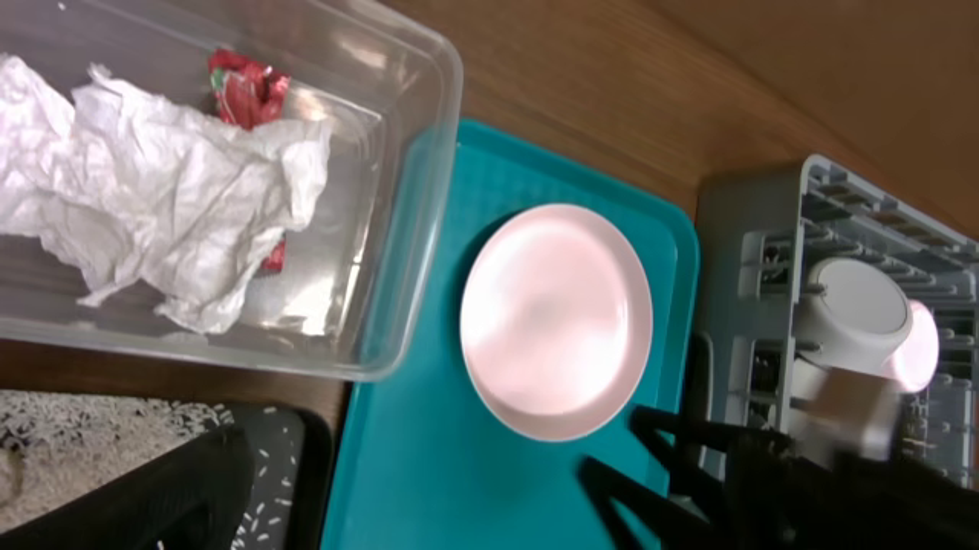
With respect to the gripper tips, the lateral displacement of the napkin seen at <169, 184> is 16.5 cm left.
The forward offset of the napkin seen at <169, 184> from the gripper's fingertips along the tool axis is 17.7 cm.
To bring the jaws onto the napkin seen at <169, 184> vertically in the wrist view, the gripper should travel 0.3 cm up.
